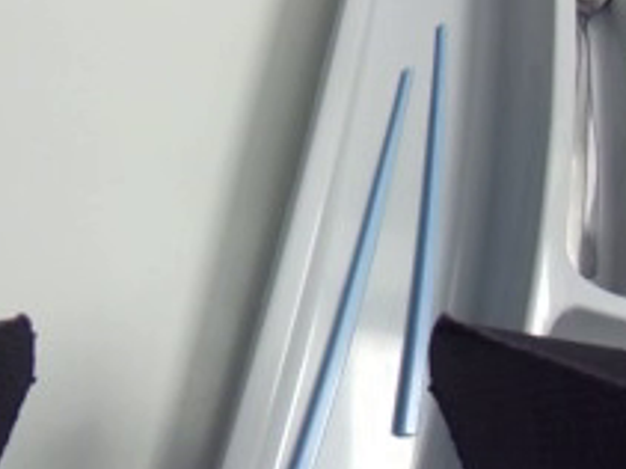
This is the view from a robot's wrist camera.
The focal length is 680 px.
The distance from the camera to the spot at pixel x=280, y=458 comes out to 22 centimeters.
The distance between the lens and the spot at pixel x=342, y=274 is 25 centimeters.
The spot at pixel x=176, y=227 is at a depth of 24 centimeters.
The range from the camera to the spot at pixel x=609, y=16 is 31 centimeters.
The spot at pixel x=535, y=449 sits 8 centimeters from the camera.
